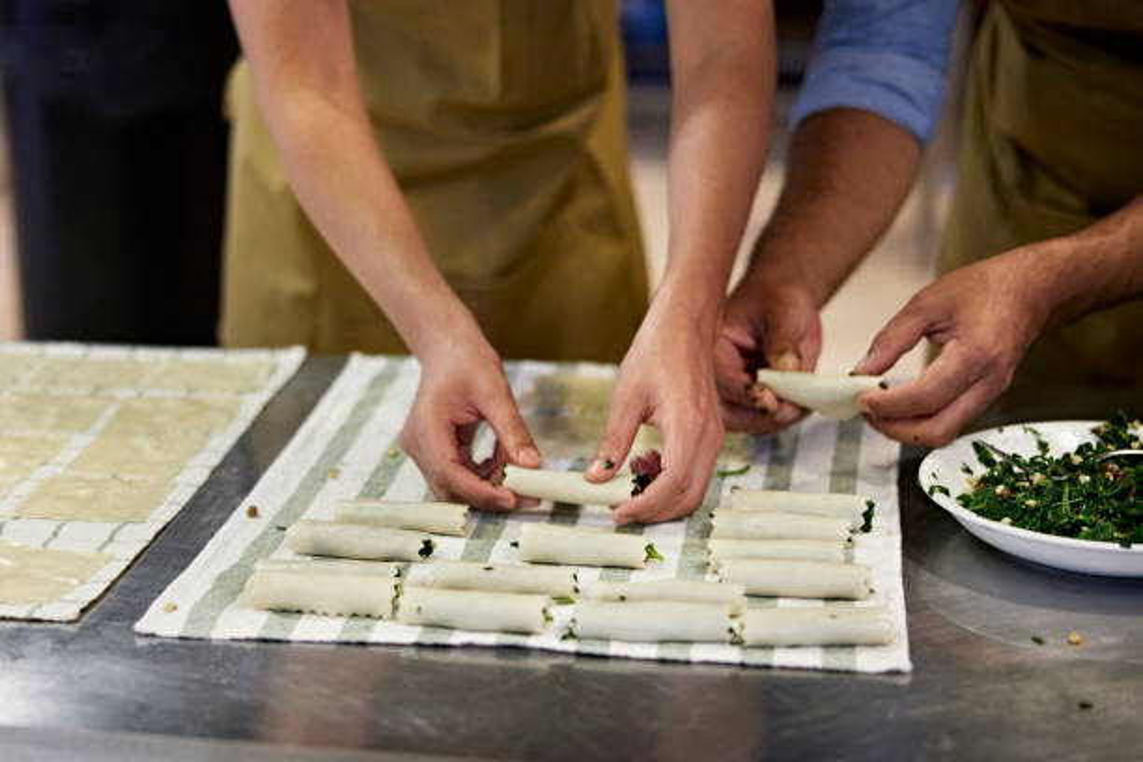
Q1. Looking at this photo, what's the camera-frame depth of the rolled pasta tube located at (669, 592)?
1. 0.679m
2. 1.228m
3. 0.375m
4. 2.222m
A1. 2

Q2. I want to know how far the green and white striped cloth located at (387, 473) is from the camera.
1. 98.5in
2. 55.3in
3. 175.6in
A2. 2

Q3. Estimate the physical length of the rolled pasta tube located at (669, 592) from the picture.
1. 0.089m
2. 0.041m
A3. 1

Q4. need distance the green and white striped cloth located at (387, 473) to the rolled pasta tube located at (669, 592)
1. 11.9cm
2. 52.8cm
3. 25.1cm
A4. 3

